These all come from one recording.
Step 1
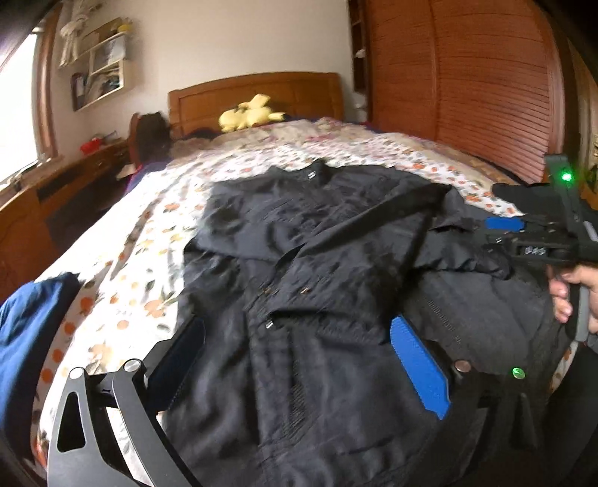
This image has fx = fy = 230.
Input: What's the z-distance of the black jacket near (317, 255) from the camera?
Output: around 26.2 cm
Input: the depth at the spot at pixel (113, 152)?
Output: around 121.2 cm
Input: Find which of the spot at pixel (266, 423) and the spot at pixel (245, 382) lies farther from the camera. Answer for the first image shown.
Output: the spot at pixel (245, 382)
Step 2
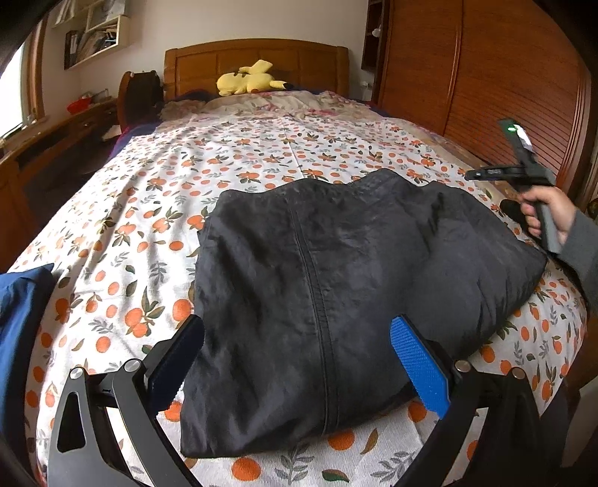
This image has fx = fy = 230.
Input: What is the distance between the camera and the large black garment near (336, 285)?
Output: around 21.0 cm
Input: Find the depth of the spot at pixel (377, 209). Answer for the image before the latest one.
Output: around 31.4 cm
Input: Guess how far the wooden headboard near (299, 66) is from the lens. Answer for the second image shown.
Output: around 136.6 cm
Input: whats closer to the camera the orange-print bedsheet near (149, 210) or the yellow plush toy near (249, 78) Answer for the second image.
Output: the orange-print bedsheet
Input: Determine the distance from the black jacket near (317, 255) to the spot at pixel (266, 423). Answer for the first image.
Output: around 18.4 cm
